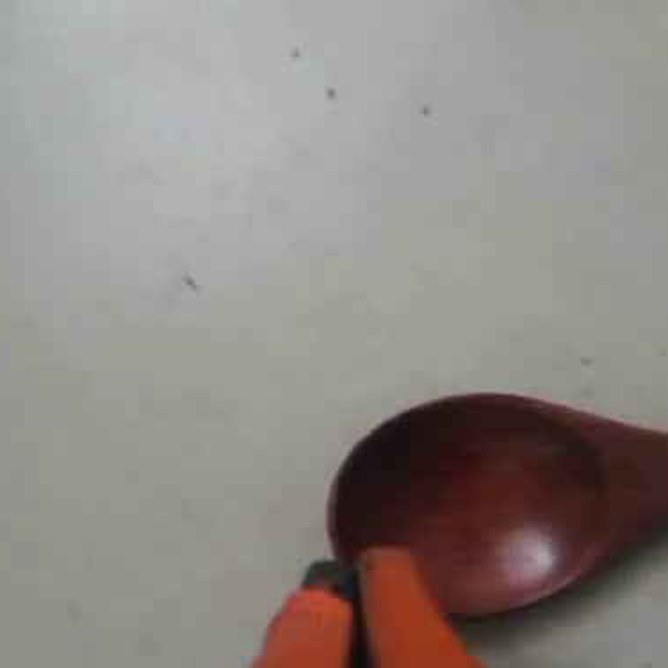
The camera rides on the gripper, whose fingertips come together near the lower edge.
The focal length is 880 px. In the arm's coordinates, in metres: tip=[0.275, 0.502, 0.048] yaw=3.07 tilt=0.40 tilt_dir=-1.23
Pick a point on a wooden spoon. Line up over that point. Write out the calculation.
Wooden spoon: at (497, 494)
Going straight down, the gripper lands at: (397, 566)
Gap right in the image ≈ 0.019 m
Gap up in the image ≈ 0.015 m
Image right, in the arm's axes = (cos(yaw), sin(yaw)) = (cos(3.07), sin(3.07)) = (-0.997, 0.072)
Image up, in the arm's axes = (-sin(yaw), cos(yaw)) = (-0.072, -0.997)
Move = gap right * image right + gap up * image up = 0.019 * (-0.997, 0.072) + 0.015 * (-0.072, -0.997) = (-0.020, -0.014) m
Goal = tip + move = (0.275, 0.502) + (-0.020, -0.014) = (0.255, 0.488) m
Length of the move = sqrt((-0.020)^2 + (-0.014)^2) = 0.024 m
Lined up before moving (within 0.02 m)? 0.024 >= 0.02, so no
